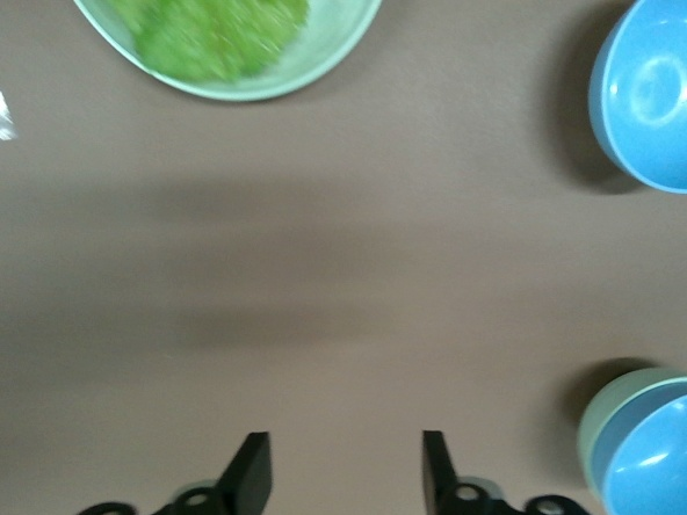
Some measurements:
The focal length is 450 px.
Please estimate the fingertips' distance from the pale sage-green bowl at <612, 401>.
approximately 27.1 cm
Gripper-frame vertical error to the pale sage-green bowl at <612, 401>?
4.7 cm down
